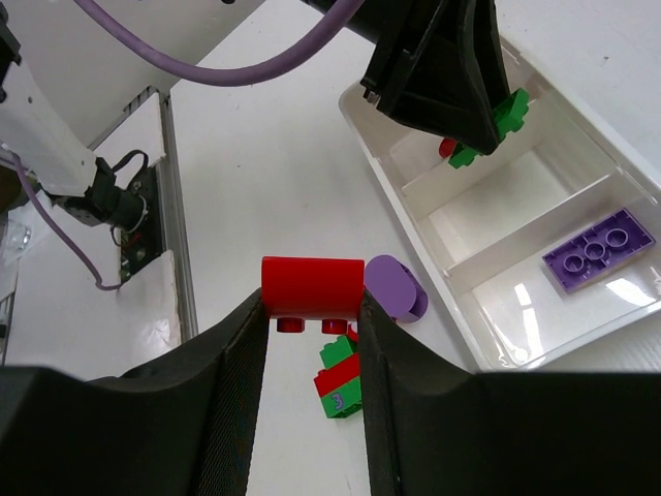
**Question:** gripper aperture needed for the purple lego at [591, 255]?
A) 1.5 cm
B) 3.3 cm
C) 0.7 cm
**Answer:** B

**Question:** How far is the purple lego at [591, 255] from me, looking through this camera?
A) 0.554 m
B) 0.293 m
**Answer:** B

